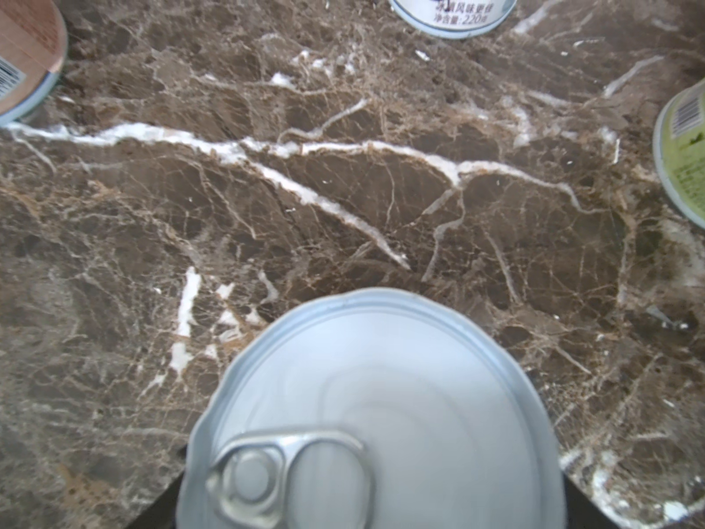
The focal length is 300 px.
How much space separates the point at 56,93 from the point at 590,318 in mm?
255

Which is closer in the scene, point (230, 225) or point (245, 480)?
point (245, 480)

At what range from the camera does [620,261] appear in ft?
0.418

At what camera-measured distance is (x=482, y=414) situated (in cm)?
6.4

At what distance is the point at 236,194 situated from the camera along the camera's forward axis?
5.22 inches

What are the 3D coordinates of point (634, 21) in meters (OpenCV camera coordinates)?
(0.148, -0.119, 0.147)

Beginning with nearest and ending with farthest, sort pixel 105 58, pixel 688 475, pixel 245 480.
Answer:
pixel 245 480 < pixel 688 475 < pixel 105 58

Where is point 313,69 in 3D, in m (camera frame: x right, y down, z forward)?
(-0.018, -0.086, 0.142)

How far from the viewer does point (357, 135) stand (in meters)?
0.137

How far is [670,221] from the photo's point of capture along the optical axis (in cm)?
13.1

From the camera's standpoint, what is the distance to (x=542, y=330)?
12.3 cm

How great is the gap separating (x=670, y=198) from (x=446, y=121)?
0.112 m

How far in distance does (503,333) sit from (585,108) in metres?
0.112

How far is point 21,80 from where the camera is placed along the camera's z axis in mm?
131

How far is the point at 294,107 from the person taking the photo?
139 mm

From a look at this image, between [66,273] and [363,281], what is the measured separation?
12.2cm

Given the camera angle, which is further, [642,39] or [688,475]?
[642,39]

